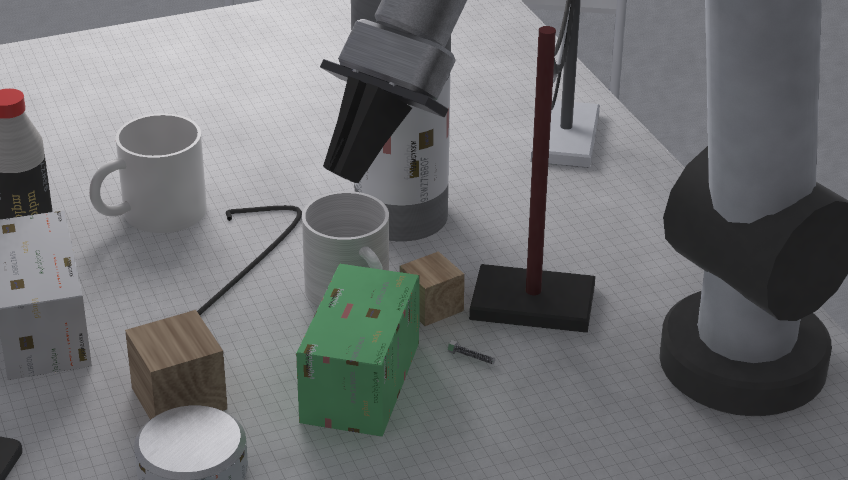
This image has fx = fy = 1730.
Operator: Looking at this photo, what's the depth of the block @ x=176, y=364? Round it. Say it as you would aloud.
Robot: four feet
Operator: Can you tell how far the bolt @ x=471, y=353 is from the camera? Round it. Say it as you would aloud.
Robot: five feet
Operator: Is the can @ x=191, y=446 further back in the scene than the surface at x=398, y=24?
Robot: yes
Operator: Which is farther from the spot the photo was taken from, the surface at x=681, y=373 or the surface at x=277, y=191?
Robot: the surface at x=277, y=191
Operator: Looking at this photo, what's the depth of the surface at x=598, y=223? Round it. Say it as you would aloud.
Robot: five feet
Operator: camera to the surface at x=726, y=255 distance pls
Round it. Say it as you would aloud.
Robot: four feet
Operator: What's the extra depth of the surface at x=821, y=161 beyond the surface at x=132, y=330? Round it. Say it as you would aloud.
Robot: five feet
